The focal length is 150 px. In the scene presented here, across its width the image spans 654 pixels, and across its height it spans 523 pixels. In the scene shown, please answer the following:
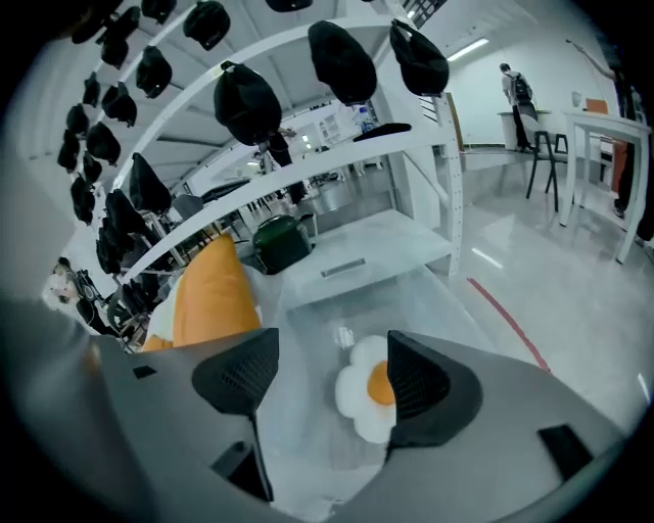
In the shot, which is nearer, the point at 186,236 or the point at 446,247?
the point at 186,236

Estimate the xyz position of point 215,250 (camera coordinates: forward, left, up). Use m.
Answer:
(0.471, 0.398, 0.020)

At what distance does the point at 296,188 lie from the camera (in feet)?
7.385

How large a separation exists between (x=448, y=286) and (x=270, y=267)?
88.1 centimetres

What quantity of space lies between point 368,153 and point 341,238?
57.7cm

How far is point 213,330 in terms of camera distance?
263 mm

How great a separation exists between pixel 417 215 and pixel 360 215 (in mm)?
387

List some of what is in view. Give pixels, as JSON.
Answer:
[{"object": "distant person", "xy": [513, 83]}]

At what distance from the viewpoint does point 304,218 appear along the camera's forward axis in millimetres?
1112

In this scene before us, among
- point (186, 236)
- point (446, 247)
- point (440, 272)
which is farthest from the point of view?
point (440, 272)

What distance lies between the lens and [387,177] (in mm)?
920

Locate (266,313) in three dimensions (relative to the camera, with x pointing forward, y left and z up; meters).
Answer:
(0.408, 0.177, -0.161)

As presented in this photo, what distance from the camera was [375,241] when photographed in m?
0.751

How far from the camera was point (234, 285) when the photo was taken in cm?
36.3

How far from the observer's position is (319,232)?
3.647 feet

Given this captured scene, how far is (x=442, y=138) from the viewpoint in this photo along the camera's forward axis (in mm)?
334

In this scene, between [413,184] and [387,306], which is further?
[413,184]

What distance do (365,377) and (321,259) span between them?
556 millimetres
